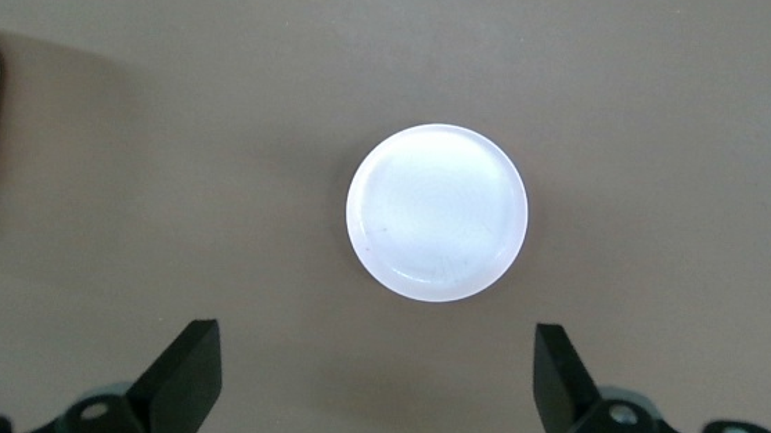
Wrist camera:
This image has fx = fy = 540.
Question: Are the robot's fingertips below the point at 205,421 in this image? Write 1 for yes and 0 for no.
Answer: 0.

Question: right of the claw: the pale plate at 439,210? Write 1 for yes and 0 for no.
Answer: 1

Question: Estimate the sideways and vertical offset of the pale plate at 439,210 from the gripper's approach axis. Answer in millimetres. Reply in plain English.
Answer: The alignment correction needed for the pale plate at 439,210 in the gripper frame is 38 millimetres right and 58 millimetres down.

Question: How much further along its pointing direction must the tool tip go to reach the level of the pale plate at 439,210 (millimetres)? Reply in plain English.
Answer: The axial distance from the jaws to the pale plate at 439,210 is 393 millimetres.

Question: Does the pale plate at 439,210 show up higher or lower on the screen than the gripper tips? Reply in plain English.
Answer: In the image, the pale plate at 439,210 appears higher than the gripper tips.

